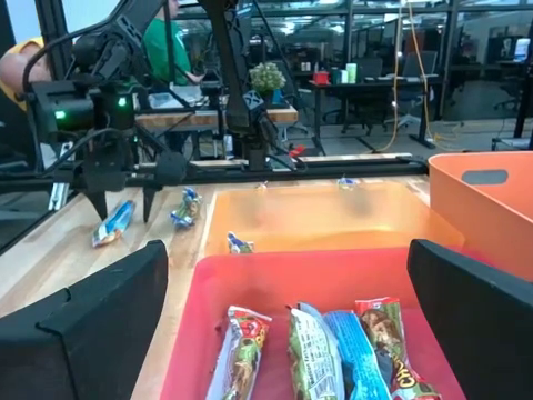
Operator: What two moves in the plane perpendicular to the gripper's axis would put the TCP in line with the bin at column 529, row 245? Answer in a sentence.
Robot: It's 181mm to the right and 67mm down.
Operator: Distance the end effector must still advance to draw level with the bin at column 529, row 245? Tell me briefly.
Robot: Something like 139mm.
